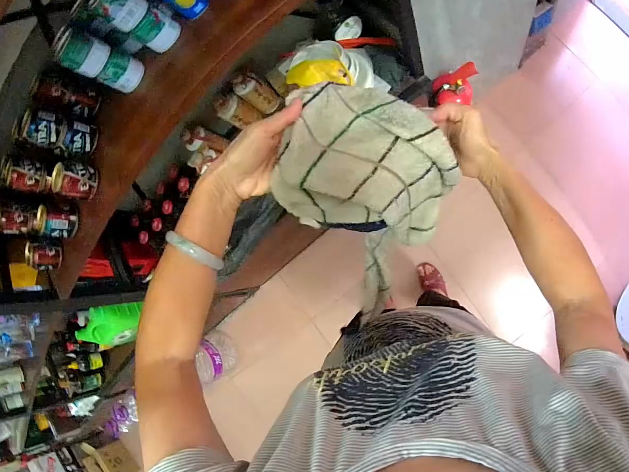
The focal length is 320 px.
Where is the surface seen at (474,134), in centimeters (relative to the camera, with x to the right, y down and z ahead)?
(17.3, -11.2, 31.0)

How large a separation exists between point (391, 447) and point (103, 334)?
1208mm

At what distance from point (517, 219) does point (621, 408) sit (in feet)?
0.784

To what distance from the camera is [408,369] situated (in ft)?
0.893

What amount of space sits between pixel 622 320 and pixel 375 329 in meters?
1.201

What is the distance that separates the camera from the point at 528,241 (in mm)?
302

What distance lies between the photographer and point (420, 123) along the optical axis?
320mm

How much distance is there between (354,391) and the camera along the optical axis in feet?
0.860

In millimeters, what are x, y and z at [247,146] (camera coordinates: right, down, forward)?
(-65, -85, 295)

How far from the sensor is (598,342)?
0.194 metres

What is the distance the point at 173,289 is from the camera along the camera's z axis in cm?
29.0

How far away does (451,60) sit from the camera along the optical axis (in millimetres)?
801

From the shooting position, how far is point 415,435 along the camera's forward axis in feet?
0.620

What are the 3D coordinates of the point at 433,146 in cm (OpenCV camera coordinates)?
(12.6, -9.6, 32.0)

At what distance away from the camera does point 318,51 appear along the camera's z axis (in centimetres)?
69.6

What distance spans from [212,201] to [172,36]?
0.373 metres
